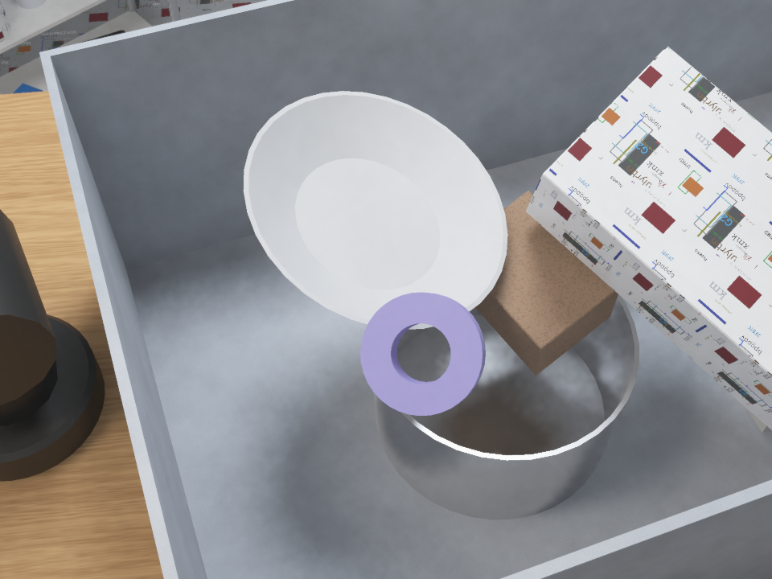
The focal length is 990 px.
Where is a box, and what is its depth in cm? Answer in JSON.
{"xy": [543, 293], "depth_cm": 60.2}
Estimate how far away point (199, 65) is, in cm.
64.7
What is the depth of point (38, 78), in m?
1.988
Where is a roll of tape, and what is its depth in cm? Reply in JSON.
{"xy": [388, 367], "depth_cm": 52.5}
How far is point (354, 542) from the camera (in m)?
0.650
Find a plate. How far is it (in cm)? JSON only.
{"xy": [373, 204], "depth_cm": 61.3}
